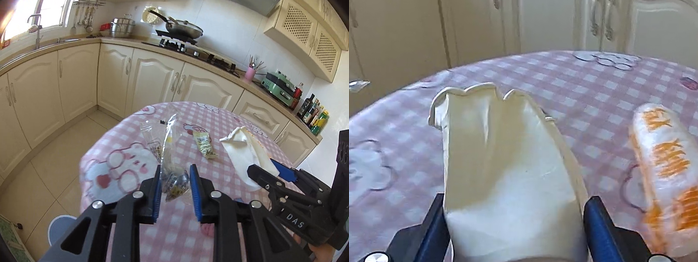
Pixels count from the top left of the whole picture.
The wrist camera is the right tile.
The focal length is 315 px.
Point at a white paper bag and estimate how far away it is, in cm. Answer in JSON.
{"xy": [507, 183], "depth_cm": 11.7}
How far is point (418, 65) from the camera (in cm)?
138.2
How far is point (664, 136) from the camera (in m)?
0.186
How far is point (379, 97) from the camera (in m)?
1.298
